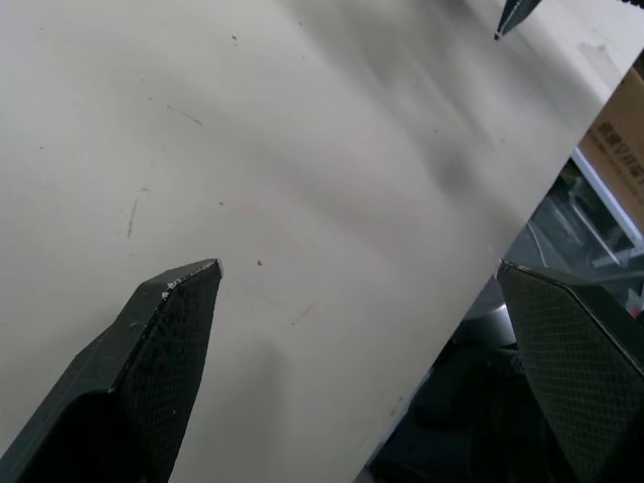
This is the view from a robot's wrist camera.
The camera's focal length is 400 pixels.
Please estimate how far the surface at (245, 203) lies from the surface at (519, 194). Answer in centimeters.
=> 15.3
Please estimate how far the surface at (154, 187) lies from the surface at (400, 164). Answer in centimeters.
=> 9.9
Please estimate how far the surface at (38, 258) lies from the surface at (268, 143). Answer in centimeters.
=> 7.6
How much extra distance from the camera does the surface at (268, 143) have compared with the surface at (38, 258) in centimeters?
=> 4.5
